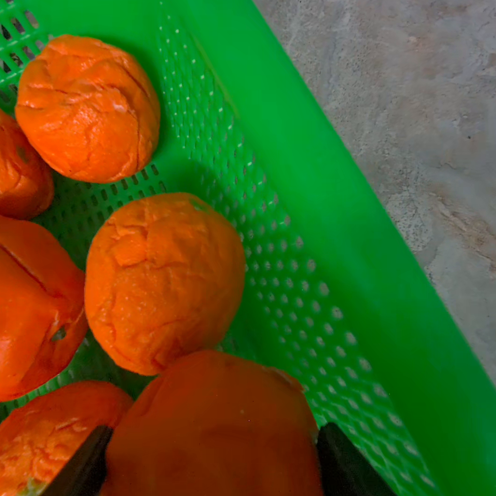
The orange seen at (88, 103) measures 2.5 inches across.
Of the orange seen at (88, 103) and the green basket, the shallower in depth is the green basket.
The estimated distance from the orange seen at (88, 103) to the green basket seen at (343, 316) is 5.1 inches.
